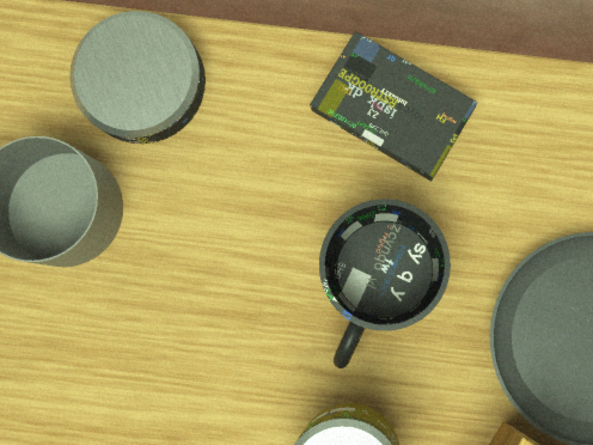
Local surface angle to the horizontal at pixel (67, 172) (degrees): 0
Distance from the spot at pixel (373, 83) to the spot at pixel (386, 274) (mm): 127
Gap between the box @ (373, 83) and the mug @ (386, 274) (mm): 30
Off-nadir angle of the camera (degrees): 7
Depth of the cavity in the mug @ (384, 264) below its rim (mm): 67
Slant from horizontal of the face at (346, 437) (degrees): 0
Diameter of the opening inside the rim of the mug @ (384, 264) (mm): 72
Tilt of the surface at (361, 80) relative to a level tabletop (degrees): 0
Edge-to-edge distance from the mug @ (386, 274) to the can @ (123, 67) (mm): 127
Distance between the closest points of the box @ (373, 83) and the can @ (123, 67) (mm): 74
